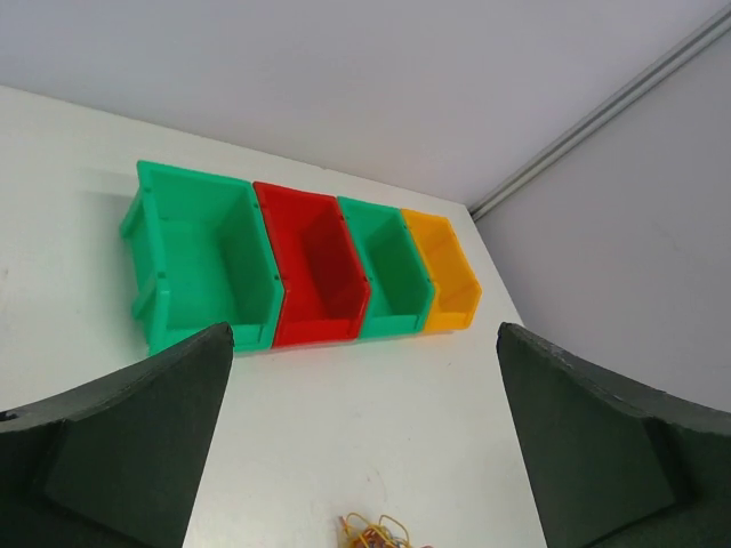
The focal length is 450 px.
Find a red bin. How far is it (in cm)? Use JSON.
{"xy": [321, 271], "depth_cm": 57.7}
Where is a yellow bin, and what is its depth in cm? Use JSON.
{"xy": [458, 291], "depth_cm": 71.6}
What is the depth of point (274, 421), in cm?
45.4
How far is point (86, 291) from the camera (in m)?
0.401
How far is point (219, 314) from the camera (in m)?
0.472
